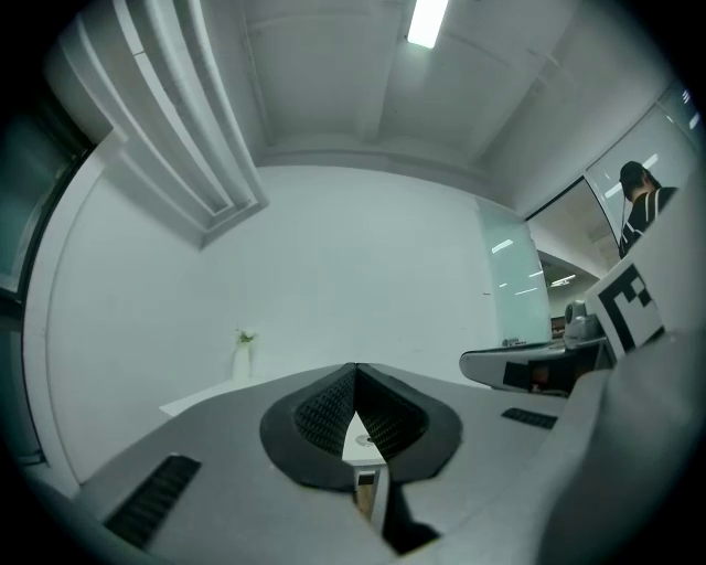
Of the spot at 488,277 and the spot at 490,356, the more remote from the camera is the spot at 488,277.
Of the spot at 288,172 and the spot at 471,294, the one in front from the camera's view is the spot at 471,294.
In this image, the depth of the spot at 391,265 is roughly 113.7 cm.
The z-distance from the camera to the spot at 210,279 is 100.4 cm.
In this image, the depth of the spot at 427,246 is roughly 121.1 cm.
